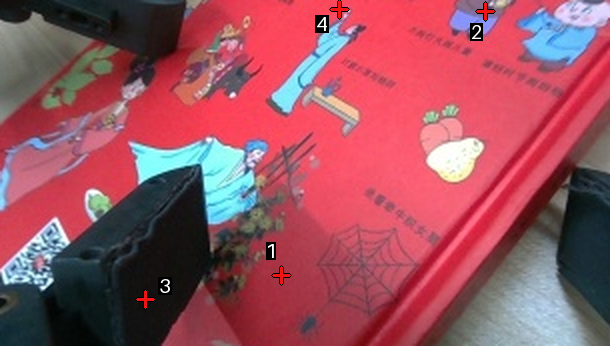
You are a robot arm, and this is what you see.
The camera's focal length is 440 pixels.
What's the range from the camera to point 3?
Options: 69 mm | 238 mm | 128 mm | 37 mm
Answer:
69 mm
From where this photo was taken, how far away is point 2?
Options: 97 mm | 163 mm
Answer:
97 mm
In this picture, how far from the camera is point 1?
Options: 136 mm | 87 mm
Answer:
87 mm
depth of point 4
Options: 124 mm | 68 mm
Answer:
124 mm
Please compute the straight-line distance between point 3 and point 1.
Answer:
27 mm
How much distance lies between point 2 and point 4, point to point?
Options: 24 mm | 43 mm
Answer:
43 mm
